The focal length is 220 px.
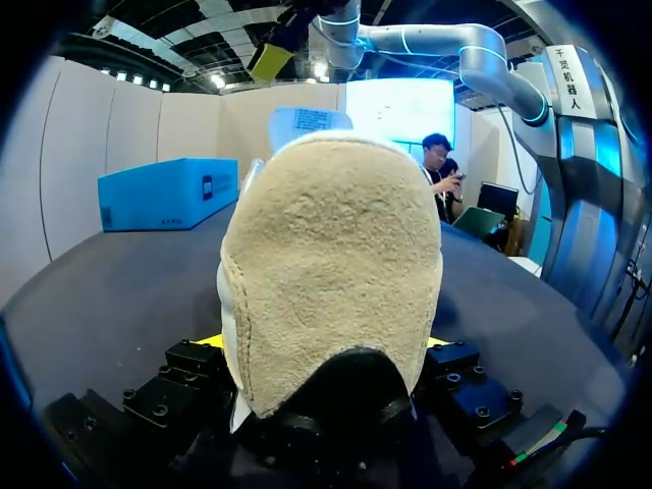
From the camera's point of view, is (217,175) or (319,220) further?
(217,175)

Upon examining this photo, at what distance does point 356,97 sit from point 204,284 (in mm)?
2203

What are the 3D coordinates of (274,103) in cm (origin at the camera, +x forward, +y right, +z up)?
(205.1, -57.9, 170.6)

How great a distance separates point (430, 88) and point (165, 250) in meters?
2.100

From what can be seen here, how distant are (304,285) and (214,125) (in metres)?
2.932

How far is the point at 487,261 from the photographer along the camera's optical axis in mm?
304

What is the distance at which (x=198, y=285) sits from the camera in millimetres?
195

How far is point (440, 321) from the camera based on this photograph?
0.167 m

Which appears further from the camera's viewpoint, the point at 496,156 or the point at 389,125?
the point at 496,156

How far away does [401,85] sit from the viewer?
4.701 feet

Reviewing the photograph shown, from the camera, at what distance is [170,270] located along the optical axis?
215mm

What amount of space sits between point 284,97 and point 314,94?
0.349 m

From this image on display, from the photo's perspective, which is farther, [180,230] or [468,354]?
[180,230]

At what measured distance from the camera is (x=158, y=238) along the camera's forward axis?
0.309 metres

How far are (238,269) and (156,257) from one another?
0.949ft

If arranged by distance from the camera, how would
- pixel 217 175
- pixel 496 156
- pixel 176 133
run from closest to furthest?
pixel 217 175
pixel 176 133
pixel 496 156

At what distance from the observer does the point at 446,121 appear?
135.2 centimetres

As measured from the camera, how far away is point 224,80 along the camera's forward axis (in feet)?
12.944

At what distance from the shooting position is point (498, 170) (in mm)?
2128

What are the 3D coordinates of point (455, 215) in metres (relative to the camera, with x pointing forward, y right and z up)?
(1.383, 0.985, 0.254)

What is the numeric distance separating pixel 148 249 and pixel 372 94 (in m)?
2.134

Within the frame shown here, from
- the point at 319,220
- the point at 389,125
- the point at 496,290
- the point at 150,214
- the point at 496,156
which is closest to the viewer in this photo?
the point at 319,220

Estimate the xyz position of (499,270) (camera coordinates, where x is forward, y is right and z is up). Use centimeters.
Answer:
(27.0, 29.3, -3.5)
